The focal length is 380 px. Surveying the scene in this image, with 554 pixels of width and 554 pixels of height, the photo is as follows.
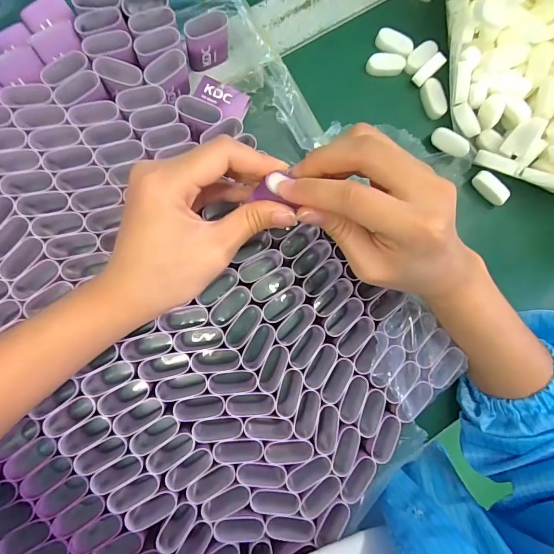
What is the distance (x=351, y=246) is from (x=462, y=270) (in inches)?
3.11

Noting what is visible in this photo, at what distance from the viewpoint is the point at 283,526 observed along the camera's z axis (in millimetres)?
270

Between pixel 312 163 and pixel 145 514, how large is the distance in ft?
0.86

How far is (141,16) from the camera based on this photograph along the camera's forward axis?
28.1cm

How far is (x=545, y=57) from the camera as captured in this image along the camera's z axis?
1.052 feet

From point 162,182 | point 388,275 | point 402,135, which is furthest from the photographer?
point 402,135

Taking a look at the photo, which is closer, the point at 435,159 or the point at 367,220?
the point at 367,220

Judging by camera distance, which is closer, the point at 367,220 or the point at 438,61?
the point at 367,220

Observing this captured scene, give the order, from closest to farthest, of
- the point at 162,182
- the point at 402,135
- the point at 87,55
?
the point at 162,182 → the point at 87,55 → the point at 402,135

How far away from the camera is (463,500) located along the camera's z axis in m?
0.30

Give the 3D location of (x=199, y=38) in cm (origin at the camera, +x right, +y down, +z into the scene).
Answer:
(-5.8, -18.0, 28.7)

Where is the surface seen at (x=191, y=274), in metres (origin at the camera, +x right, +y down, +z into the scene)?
(-0.048, -0.001, 0.216)

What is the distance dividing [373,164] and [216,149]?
0.08m

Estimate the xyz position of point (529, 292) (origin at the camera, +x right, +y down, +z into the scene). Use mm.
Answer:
(305, 19, 461)

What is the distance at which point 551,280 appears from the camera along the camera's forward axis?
1.441 ft

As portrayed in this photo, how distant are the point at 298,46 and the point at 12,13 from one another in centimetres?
22.3

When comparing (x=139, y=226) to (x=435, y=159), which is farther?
(x=435, y=159)

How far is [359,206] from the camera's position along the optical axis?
0.19 metres

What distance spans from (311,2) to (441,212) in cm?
26.4

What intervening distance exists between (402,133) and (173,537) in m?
0.36

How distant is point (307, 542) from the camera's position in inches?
10.33

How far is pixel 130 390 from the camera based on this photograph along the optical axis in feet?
0.97

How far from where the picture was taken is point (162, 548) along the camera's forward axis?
0.826ft
